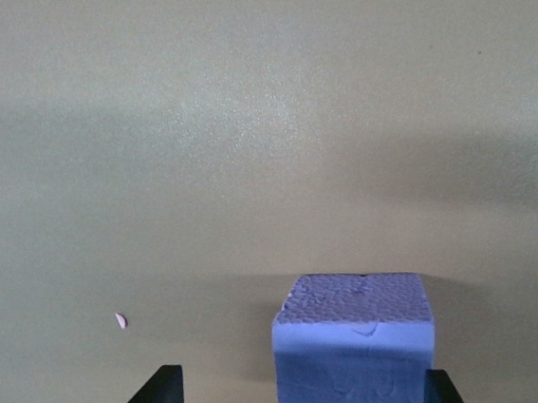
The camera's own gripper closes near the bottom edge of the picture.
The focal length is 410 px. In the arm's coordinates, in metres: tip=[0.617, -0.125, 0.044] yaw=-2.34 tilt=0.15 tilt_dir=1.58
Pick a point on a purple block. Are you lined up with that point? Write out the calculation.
Purple block: at (353, 336)
Spot straight below the gripper: (304, 389)
Gap right in the image ≈ 0.020 m
Gap up in the image ≈ 0.028 m
Image right, in the arm's axes = (cos(yaw), sin(yaw)) = (cos(-2.34), sin(-2.34)) = (-0.696, -0.718)
Image up, in the arm's axes = (-sin(yaw), cos(yaw)) = (0.718, -0.696)
Move = gap right × image right + gap up × image up = 0.020 × (-0.696, -0.718) + 0.028 × (0.718, -0.696) = (0.006, -0.034) m
New position = tip + move = (0.617, -0.125) + (0.006, -0.034) = (0.623, -0.159) m
Length of the move = √(0.006² + (-0.034)²) = 0.035 m
Lined up (within 0.02 m)? 0.035 ≥ 0.02, so no
